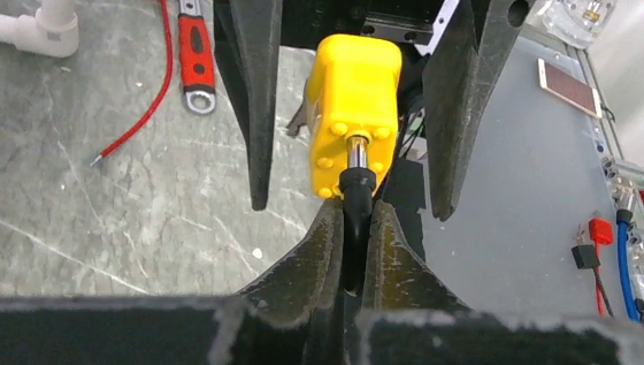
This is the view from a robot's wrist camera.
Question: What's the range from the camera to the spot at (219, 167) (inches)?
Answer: It's roughly 21.1 inches from the lens.

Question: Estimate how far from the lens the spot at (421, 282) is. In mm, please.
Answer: The depth is 85 millimeters.

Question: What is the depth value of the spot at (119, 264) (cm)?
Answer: That's 45.9 centimeters.

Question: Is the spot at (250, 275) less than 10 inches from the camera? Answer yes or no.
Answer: no

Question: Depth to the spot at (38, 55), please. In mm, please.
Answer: About 516 millimeters from the camera.

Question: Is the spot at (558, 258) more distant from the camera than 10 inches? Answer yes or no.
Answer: yes

